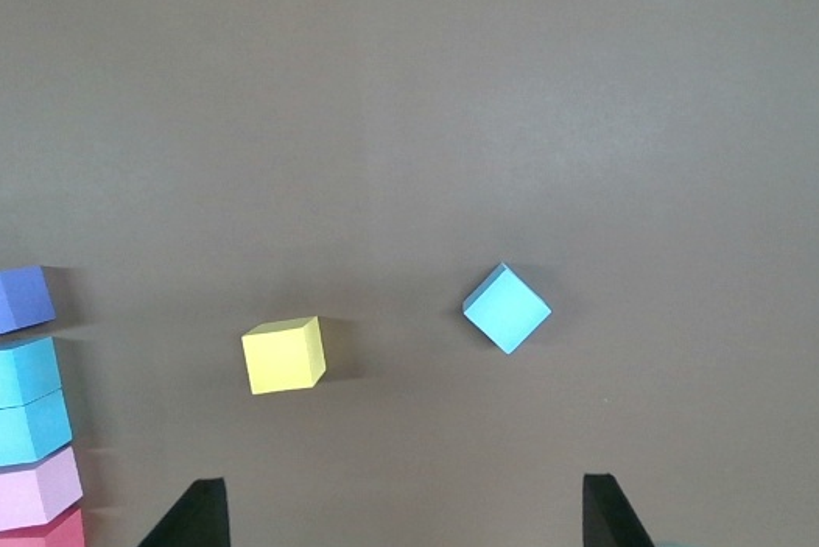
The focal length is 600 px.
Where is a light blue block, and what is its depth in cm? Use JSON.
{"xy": [502, 304], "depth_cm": 57.7}
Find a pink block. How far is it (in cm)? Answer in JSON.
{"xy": [22, 494], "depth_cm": 61.3}
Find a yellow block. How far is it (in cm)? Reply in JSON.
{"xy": [284, 354], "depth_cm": 58.7}
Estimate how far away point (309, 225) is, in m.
0.631
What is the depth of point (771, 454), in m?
0.642
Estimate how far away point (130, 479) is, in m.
0.675
